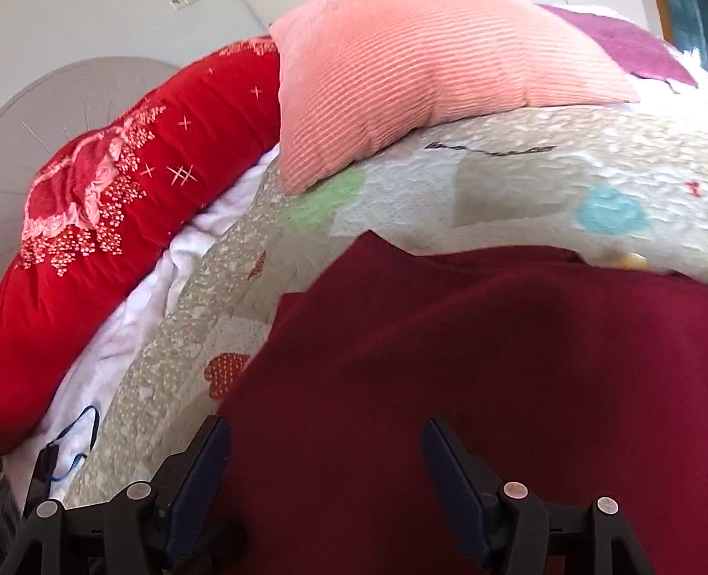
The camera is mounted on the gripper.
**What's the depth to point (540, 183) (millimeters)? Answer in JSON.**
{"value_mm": 231}

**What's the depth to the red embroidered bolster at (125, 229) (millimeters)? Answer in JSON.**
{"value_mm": 370}

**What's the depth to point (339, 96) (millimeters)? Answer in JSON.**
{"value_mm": 290}

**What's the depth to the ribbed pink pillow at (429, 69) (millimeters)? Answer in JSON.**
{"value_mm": 267}

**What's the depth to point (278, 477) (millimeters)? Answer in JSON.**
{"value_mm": 137}

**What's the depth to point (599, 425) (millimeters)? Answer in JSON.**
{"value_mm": 102}

